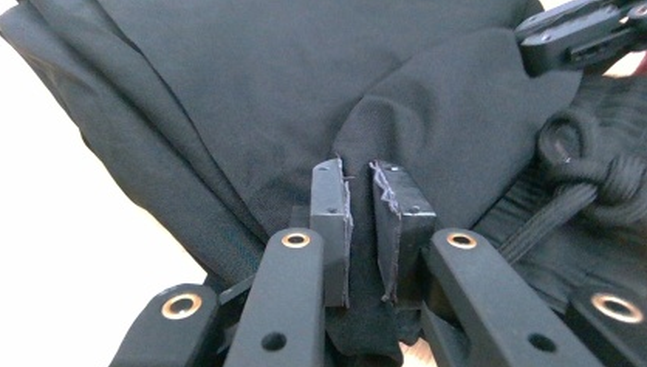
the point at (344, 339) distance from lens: 3.6 in
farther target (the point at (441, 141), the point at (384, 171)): The point at (441, 141)
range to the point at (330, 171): 3.9 in
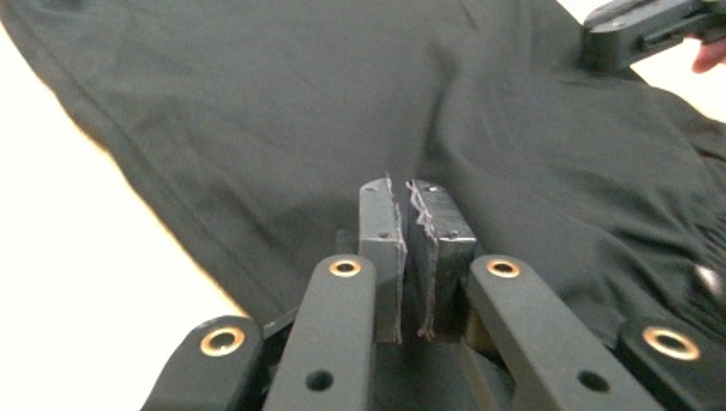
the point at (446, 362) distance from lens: 5.0 in
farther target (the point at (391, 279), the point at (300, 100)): The point at (300, 100)
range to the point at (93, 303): 5.0 in
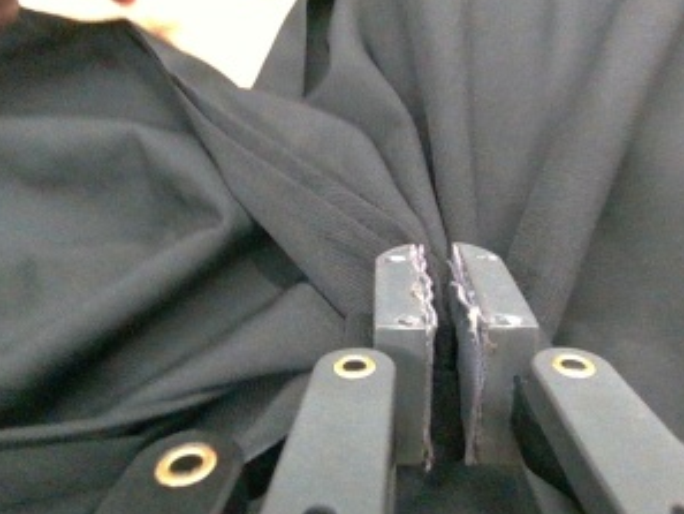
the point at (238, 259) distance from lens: 6.7 in
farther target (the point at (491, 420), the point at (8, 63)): The point at (8, 63)
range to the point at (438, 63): 6.6 in
